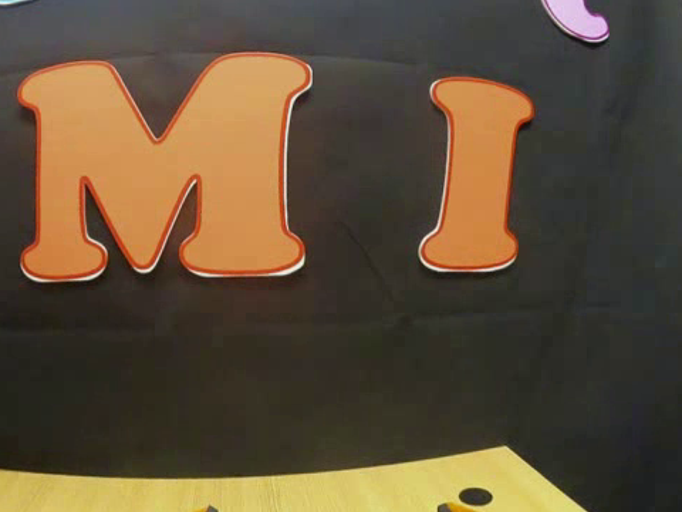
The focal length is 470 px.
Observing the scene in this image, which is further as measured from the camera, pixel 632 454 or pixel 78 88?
pixel 632 454

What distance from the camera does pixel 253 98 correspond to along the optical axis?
1.664ft

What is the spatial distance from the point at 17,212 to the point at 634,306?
95.4 centimetres

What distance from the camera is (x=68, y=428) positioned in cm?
53.5

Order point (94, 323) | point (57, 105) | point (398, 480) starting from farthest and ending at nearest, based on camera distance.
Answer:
point (398, 480) > point (94, 323) > point (57, 105)

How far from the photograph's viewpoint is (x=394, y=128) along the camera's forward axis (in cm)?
56.1

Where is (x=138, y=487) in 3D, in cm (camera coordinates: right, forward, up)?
(-32.1, 58.2, -40.6)

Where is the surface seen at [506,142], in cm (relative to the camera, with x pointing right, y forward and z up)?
(23.5, 60.5, 18.8)

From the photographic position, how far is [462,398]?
67.9 centimetres

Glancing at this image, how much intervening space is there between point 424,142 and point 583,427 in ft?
2.123

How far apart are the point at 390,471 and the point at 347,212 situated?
479 mm

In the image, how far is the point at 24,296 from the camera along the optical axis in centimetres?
48.4

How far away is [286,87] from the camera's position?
0.514 meters

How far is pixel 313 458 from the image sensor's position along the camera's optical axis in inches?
25.32

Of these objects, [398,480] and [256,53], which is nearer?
[256,53]

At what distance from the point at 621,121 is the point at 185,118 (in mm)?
694

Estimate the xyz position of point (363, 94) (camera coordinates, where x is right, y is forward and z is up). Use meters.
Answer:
(0.029, 0.543, 0.231)

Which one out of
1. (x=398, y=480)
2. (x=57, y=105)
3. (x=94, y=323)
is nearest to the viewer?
(x=57, y=105)

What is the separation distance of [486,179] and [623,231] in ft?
0.988

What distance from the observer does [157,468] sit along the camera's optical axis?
588mm

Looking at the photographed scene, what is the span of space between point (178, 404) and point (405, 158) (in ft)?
1.589

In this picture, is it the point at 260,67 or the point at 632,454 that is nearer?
the point at 260,67

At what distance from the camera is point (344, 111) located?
541 mm
